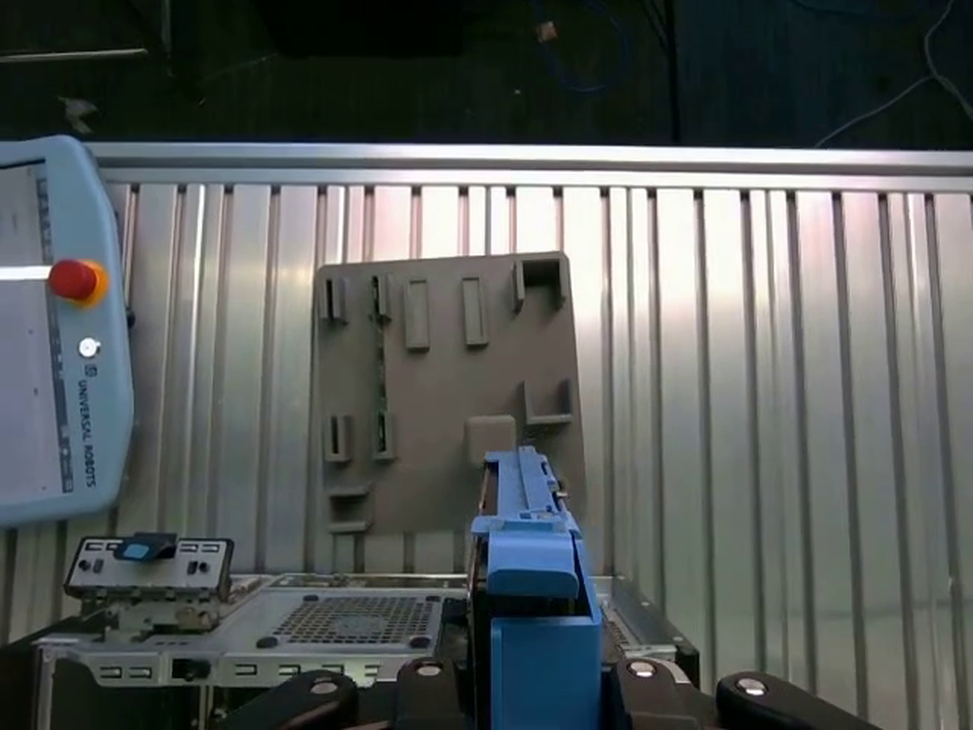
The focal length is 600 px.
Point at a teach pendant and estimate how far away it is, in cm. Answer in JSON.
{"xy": [53, 336], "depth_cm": 45.2}
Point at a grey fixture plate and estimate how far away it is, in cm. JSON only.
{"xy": [443, 396], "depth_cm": 47.8}
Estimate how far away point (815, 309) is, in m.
0.503
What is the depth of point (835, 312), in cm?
50.3
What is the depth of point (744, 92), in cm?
141.0
